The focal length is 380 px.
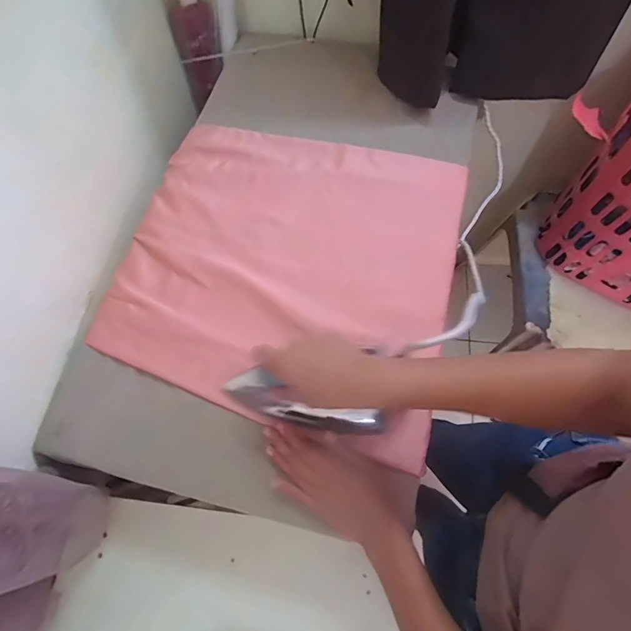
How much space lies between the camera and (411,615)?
34.4 centimetres

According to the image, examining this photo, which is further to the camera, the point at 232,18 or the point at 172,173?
the point at 232,18

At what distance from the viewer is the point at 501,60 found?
1.964 feet

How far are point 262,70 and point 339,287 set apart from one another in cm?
52.8

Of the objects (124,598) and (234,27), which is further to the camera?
(234,27)

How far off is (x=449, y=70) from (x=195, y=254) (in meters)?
0.567

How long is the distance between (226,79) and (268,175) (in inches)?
13.24

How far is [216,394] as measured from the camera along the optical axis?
1.621ft

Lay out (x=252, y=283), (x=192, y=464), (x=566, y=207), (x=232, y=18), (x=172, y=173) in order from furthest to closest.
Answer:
1. (x=566, y=207)
2. (x=232, y=18)
3. (x=172, y=173)
4. (x=252, y=283)
5. (x=192, y=464)

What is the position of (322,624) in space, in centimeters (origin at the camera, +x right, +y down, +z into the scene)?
(1.0, 43.1, 52.9)

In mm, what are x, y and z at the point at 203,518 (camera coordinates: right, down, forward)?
(-168, 307, 572)

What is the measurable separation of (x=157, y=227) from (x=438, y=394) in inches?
18.61

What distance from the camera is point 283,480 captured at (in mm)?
440

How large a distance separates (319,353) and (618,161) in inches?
27.82

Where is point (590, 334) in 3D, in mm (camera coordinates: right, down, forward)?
(646, 45, 894)

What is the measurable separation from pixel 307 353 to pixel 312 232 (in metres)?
0.269

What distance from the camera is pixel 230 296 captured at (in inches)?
21.19

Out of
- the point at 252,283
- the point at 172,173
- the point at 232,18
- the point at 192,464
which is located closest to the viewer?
the point at 192,464

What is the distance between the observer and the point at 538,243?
97.7cm

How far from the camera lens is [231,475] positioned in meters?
0.444

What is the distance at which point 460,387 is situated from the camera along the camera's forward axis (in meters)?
0.340

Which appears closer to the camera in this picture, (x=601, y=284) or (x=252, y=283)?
(x=252, y=283)

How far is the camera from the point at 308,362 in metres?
0.369
